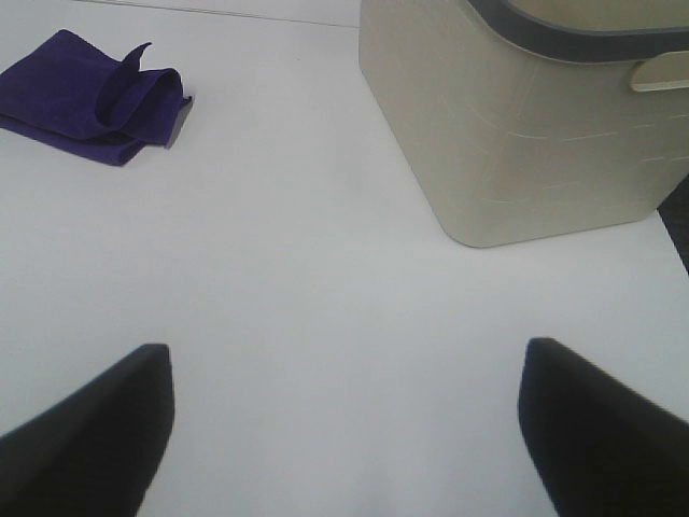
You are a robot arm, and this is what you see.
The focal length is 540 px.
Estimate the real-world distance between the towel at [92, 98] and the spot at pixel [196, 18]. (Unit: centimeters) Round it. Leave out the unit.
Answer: 20
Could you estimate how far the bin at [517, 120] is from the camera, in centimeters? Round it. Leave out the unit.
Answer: 34
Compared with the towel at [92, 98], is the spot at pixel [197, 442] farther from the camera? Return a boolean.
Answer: False
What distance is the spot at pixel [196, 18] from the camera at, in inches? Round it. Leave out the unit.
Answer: 26
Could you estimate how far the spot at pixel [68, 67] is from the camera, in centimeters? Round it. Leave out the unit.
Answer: 54
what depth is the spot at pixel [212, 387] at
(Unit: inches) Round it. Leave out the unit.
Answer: 15
